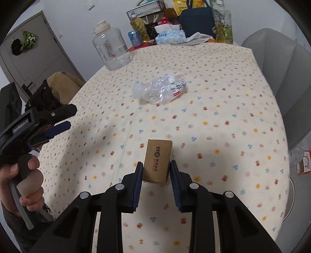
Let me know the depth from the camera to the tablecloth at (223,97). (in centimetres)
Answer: 20 cm
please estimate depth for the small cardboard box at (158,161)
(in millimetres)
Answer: 114 mm
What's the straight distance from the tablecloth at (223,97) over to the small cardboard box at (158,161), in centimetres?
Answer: 18 cm
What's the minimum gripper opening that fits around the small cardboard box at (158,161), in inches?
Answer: 1 in
